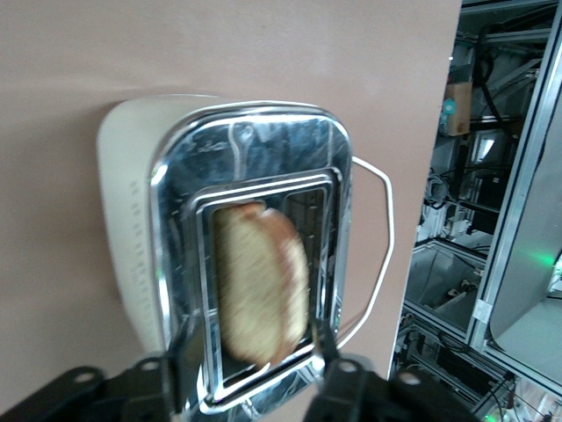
How far should the jaws open to grab the bread @ x=261, y=284 (cm)? Answer: About 5.8 cm
Can u tell how long the bread @ x=261, y=284 is
Give it in cm. Answer: About 10.7 cm
distance the bread @ x=261, y=284 and the toaster @ x=132, y=229
Give it in cm. Answer: About 9.0 cm
